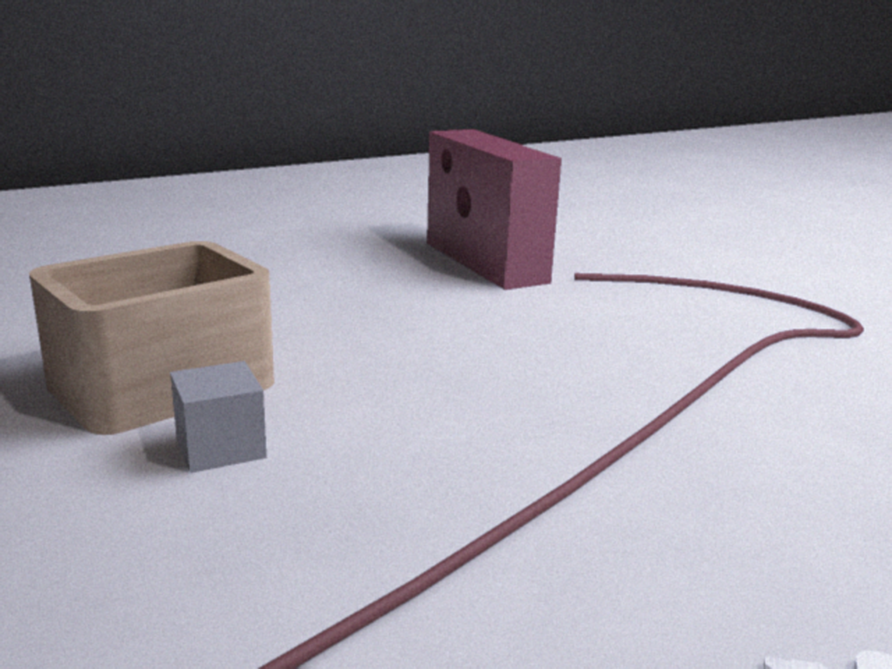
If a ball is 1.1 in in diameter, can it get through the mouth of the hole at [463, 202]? No.
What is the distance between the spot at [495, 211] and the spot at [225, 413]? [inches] 8.5 in.
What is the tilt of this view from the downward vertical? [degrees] 68°.
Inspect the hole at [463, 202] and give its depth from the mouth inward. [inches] 0.2 in.
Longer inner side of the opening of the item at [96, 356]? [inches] 2.4 in.
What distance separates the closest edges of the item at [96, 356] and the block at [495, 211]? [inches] 5.9 in.
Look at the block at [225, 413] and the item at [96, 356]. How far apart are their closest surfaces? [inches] 0.6 in.
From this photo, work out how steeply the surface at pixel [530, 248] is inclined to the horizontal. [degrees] 90°.
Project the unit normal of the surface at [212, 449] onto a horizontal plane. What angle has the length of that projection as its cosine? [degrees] 0°.
